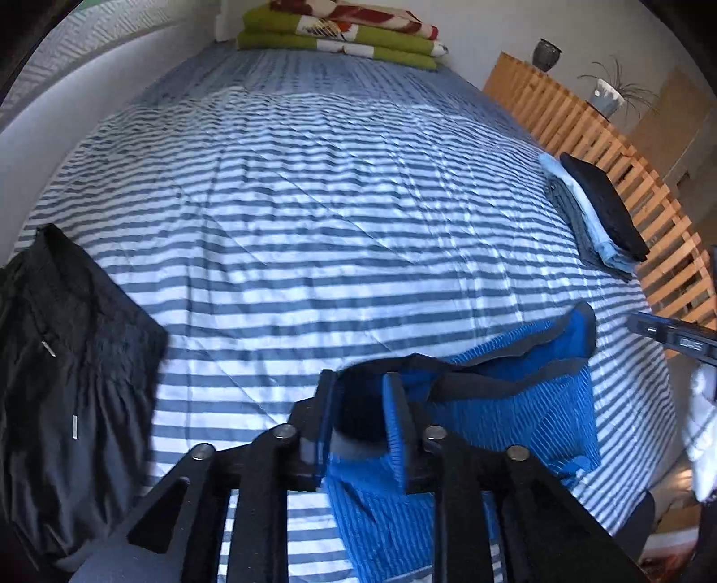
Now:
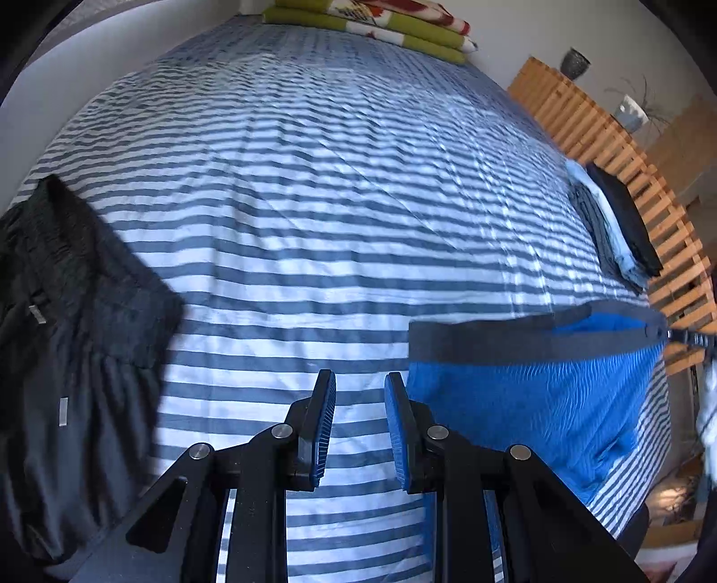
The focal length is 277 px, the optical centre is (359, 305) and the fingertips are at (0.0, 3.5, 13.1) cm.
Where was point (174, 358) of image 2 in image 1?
[162, 379]
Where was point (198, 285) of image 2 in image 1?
[177, 318]
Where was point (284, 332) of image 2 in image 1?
[249, 353]
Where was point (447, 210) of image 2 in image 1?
[404, 225]
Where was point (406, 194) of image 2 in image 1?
[361, 215]
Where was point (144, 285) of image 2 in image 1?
[134, 321]
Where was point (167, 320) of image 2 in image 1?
[154, 349]
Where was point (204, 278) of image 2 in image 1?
[182, 312]
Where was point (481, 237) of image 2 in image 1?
[439, 246]
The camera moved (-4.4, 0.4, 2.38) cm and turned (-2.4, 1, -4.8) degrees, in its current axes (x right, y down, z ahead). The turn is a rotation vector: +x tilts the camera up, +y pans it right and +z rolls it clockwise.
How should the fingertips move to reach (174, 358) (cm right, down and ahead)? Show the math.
Same point in image 1: (162, 379)
Lens distortion: too large to triangulate
Estimated depth: about 15.2 cm
Right of the camera: about -12.4 cm
Down from the camera: about 3.5 cm
From the fingertips = (right, down, depth) - fingertips = (-12.4, 3.5, 15.2) - (0.0, 3.5, 13.1) = (-12.4, 0.0, 2.1) cm
Between the fingers? no
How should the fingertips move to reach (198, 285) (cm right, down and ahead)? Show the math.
Same point in image 1: (177, 318)
Lens distortion: too large to triangulate
Estimated depth: about 17.1 cm
Right of the camera: about -11.4 cm
Down from the camera: about -1.4 cm
From the fingertips = (right, down, depth) - fingertips = (-11.4, -1.4, 17.1) - (0.0, 3.5, 13.1) = (-11.4, -4.9, 4.0) cm
Between the fingers? no
